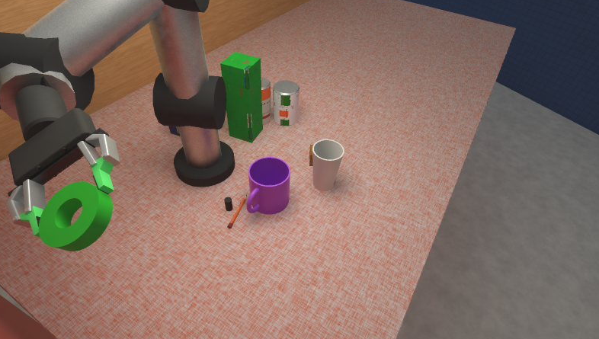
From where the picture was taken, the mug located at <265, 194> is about 68.6 centimeters away.
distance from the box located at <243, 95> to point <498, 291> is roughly 137.6 centimeters
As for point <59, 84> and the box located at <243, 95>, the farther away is the box located at <243, 95>.
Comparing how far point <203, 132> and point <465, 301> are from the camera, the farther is point <465, 301>.
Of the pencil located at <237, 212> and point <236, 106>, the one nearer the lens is the pencil located at <237, 212>.
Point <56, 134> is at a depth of 39.0 centimeters.
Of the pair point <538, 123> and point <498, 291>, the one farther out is point <538, 123>.
